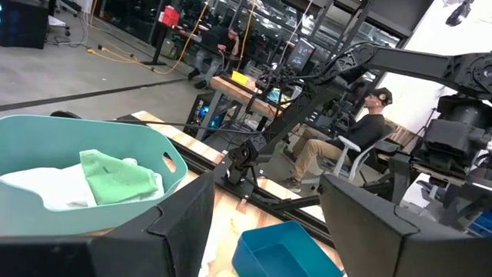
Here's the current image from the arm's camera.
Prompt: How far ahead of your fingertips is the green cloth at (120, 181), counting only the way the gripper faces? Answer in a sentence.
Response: The fingertips would come level with the green cloth at (120, 181) after a forward move of 29.2 centimeters.

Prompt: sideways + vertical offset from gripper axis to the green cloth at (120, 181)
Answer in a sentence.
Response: Aligning the claw with the green cloth at (120, 181) in the gripper frame takes 23.7 centimeters to the left and 16.2 centimeters down.

